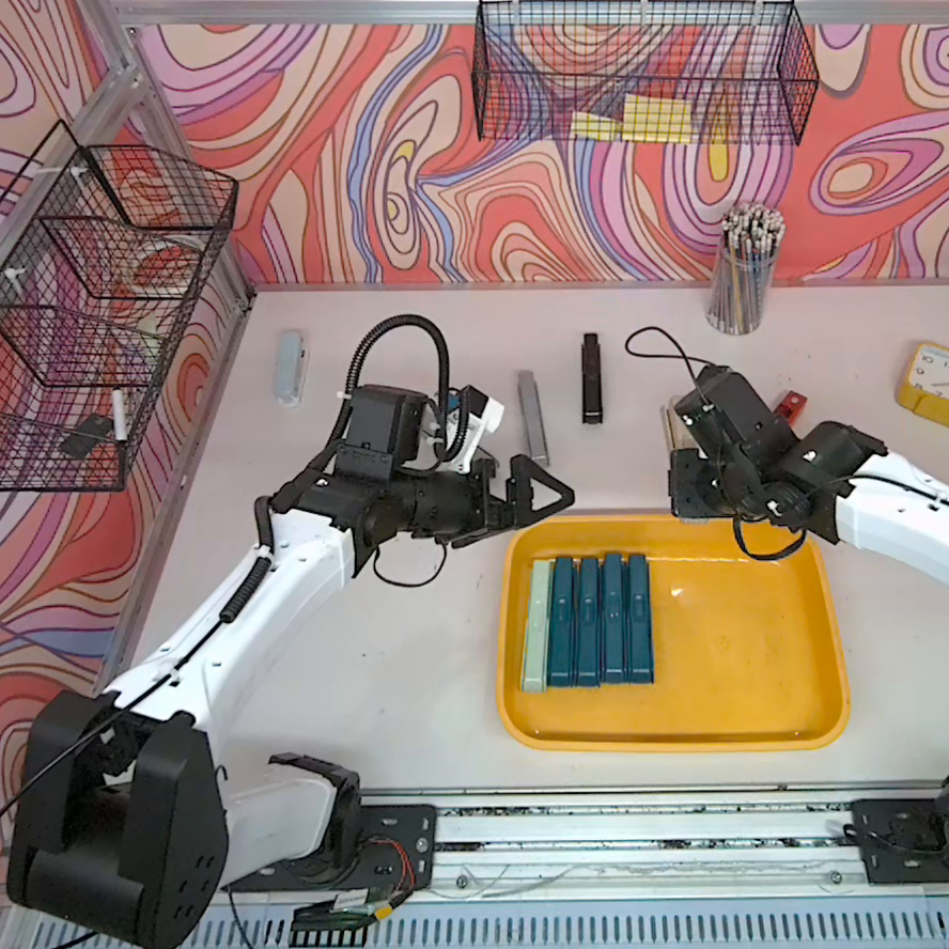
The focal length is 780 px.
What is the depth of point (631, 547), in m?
0.93
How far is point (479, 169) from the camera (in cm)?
111.3
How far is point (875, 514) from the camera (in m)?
0.54
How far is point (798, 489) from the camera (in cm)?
58.0
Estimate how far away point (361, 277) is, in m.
1.26
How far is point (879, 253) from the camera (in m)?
1.24
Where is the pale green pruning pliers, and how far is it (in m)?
(539, 576), 0.892 m
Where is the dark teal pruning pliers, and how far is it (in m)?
(561, 569), 0.910 m
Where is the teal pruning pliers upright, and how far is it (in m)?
(638, 595), 0.869 m
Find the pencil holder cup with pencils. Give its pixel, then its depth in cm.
(752, 234), 103.8 cm
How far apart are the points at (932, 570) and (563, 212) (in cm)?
78.8
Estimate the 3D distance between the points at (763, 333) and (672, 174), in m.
0.27
